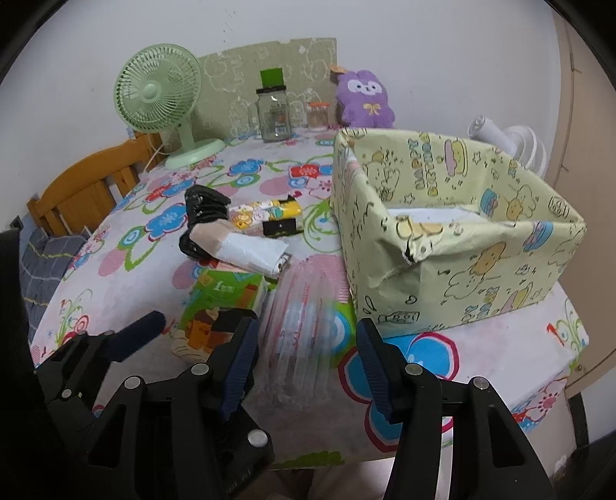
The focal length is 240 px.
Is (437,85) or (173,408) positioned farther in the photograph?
(437,85)

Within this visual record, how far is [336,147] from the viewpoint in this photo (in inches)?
6.90

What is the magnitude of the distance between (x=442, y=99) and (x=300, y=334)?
0.822 meters

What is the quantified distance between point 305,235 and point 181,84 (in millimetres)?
428

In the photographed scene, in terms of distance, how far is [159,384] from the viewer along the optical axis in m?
0.067

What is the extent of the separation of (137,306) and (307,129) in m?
0.594

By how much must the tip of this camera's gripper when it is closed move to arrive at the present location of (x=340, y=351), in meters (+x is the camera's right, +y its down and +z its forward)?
(0.022, 0.023, 0.023)

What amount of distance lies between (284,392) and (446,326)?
11.9 centimetres

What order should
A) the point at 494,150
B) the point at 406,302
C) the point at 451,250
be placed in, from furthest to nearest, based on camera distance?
the point at 494,150 > the point at 406,302 > the point at 451,250

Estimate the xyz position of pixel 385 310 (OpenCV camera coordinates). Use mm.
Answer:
(42, 25, 118)

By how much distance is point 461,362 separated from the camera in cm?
13.0

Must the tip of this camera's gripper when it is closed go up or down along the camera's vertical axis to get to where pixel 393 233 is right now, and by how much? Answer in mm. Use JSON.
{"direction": "up", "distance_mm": 48}

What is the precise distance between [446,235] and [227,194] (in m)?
0.318

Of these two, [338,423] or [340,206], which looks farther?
[340,206]

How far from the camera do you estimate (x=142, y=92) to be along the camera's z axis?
11.70 inches

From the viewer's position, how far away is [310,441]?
0.110m

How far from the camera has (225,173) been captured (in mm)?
397

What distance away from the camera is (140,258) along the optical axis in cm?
24.6

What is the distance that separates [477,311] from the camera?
0.438ft

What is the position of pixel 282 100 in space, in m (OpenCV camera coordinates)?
(-0.055, -0.369, 0.443)

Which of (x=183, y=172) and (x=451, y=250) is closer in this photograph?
(x=451, y=250)

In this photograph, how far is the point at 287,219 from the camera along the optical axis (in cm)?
22.9

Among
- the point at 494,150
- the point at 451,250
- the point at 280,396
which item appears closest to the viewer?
the point at 451,250

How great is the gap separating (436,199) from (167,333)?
299mm

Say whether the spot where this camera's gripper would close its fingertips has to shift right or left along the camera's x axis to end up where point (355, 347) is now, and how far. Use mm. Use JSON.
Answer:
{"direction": "right", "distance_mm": 33}

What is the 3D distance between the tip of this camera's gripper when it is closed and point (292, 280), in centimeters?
6.2

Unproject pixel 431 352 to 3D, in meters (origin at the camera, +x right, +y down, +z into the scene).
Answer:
(0.088, 0.062, 0.141)
